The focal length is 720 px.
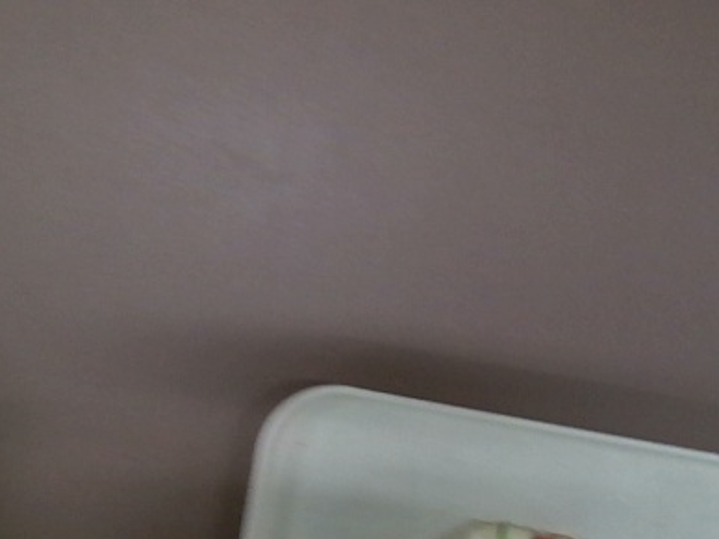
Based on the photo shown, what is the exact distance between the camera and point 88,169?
0.318 metres

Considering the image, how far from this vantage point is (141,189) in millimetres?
319

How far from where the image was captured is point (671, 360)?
327 millimetres

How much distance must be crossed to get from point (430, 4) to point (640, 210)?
0.129m

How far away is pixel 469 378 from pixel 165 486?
0.148 meters

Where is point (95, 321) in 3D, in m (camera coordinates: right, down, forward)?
(-0.119, 0.024, 0.319)

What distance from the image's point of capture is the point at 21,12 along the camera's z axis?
31.7 cm

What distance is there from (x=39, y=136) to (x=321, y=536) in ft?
0.718

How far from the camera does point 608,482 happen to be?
0.324m

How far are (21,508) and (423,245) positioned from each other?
0.221 m

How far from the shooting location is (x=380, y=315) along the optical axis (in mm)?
323

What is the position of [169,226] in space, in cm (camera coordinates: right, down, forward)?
(-8.4, -1.8, 32.0)

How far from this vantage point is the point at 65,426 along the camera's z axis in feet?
1.047

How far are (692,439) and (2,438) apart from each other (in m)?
0.316

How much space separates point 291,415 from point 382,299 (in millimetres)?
66

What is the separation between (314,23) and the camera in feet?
1.052

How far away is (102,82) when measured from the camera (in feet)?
1.044

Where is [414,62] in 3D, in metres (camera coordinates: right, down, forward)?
(0.024, -0.089, 0.322)
